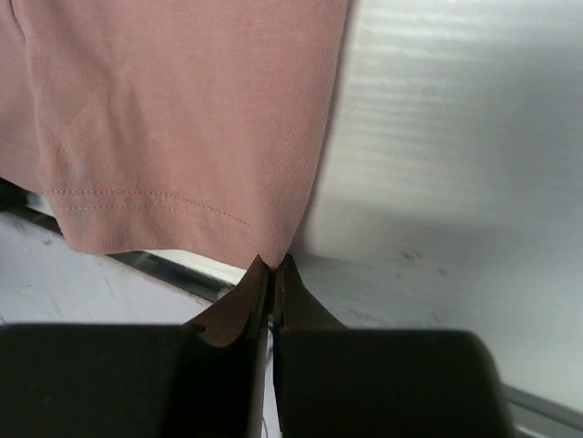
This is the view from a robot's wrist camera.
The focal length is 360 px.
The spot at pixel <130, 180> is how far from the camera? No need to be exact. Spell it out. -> sixteen centimetres
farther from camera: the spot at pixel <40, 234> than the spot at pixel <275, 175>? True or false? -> true
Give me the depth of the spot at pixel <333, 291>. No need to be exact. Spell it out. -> fourteen centimetres
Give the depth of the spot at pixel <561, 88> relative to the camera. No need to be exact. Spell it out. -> eight centimetres
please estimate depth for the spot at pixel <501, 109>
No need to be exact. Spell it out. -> nine centimetres
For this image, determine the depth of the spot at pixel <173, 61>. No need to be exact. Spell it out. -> thirteen centimetres
